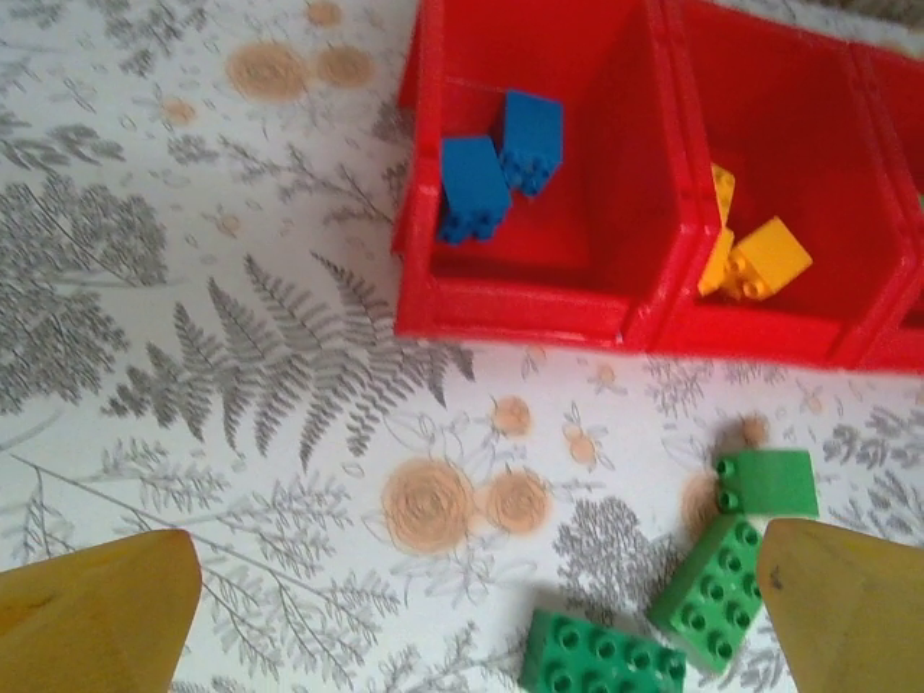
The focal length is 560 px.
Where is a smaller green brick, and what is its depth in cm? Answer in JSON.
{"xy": [761, 482], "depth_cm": 26.9}
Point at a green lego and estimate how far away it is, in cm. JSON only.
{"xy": [711, 602], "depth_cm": 24.4}
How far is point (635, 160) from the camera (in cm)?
27.1
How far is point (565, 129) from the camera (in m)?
0.33
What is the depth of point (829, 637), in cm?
7.7
